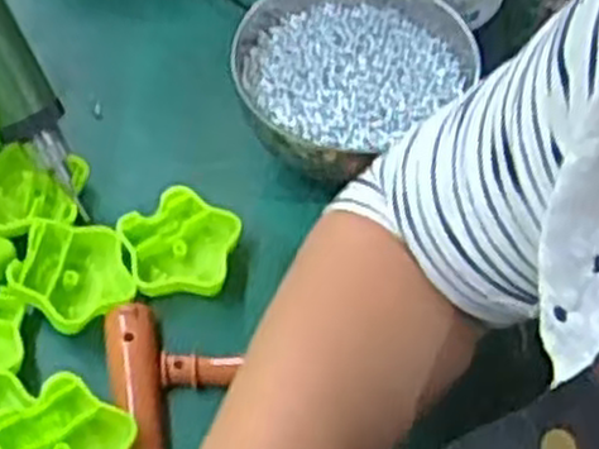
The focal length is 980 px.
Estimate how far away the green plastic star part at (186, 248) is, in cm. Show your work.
Edge pixels: (115, 229), (242, 229)
Physical size ≈ 7.5 cm
Size in pixels = 242 − 115 = 127 px
Depth = focal length × physical size ÷ size in pixels = 980 × 7.5 ÷ 127 = 57.9 cm
